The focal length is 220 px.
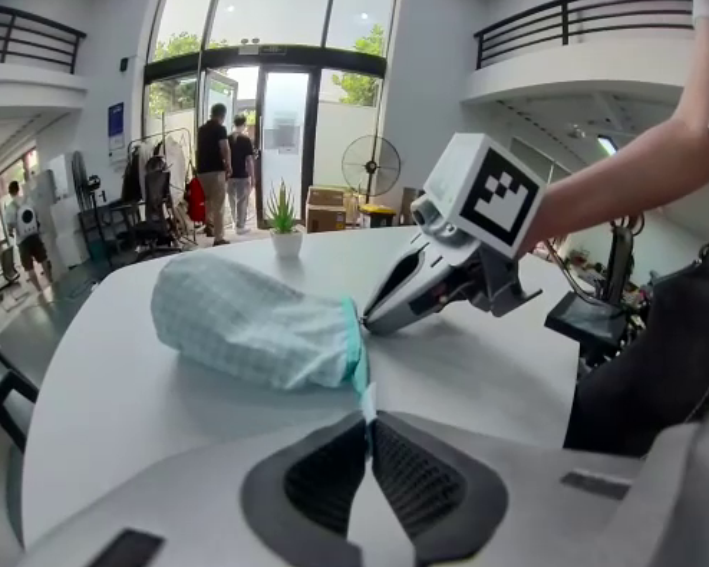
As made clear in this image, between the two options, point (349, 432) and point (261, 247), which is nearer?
point (349, 432)

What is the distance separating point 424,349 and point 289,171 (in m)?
3.33

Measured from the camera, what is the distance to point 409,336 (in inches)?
9.14

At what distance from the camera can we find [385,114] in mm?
2512

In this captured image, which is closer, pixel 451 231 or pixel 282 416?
pixel 282 416

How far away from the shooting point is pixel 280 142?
2.71 m

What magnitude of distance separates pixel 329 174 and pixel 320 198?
55.7cm

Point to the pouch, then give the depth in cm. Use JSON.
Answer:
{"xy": [250, 325], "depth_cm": 16.3}

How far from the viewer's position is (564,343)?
23.3cm

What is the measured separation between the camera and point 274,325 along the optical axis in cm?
17.9

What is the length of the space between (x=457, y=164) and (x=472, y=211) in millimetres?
42

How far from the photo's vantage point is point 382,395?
159mm

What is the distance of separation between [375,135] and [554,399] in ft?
10.81

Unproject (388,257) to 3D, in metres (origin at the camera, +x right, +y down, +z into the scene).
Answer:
(0.071, -0.055, 0.452)

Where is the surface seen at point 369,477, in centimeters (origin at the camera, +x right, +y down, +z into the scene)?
(0.9, 12.9, 11.1)

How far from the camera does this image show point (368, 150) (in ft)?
8.91

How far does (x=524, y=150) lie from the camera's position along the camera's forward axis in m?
2.96

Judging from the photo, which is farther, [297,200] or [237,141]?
[297,200]
